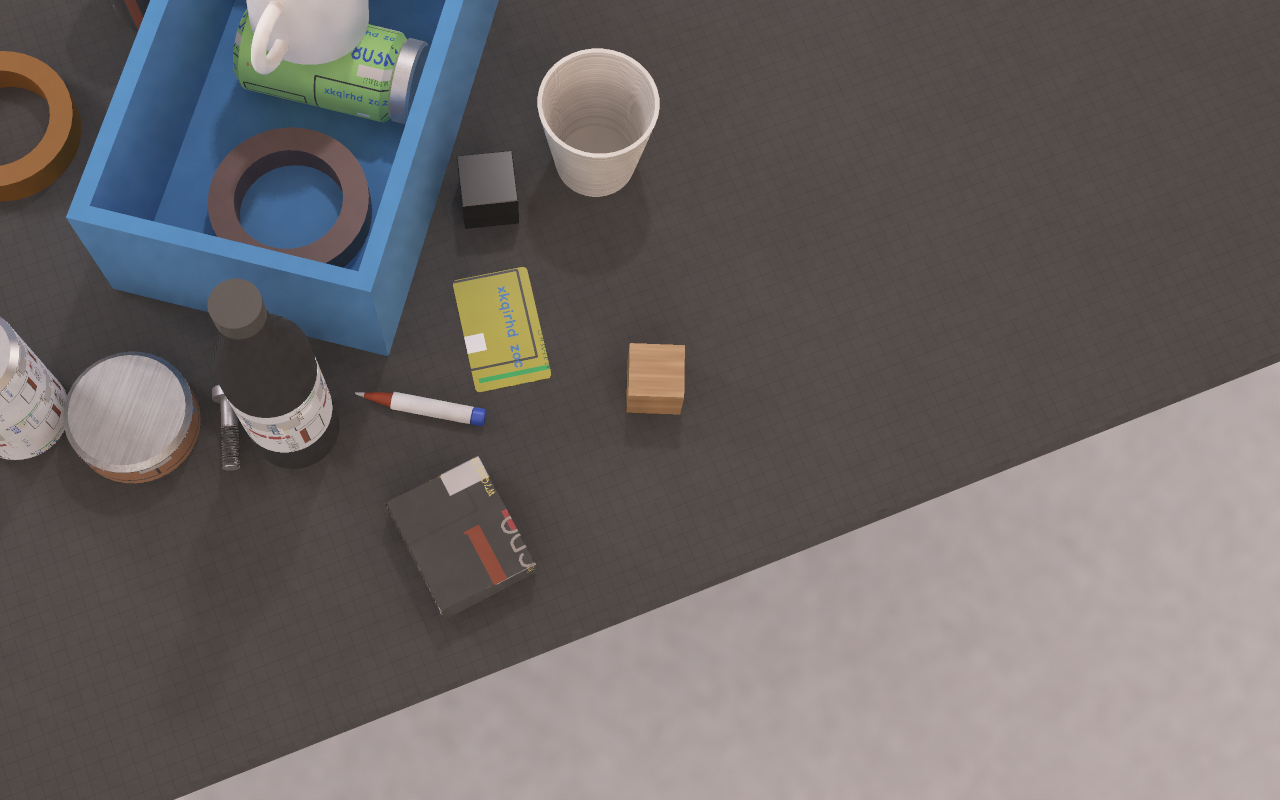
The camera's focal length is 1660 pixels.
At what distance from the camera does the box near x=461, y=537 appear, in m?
1.095 metres.
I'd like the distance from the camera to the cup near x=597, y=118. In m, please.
1.213 metres.
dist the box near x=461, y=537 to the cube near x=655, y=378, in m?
0.169 metres.
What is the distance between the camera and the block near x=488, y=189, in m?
1.162 metres.
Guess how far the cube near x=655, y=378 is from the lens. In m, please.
1.126 metres.
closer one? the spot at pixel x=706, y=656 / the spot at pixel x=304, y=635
The spot at pixel x=304, y=635.
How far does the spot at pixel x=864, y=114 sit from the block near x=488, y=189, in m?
0.292 metres.
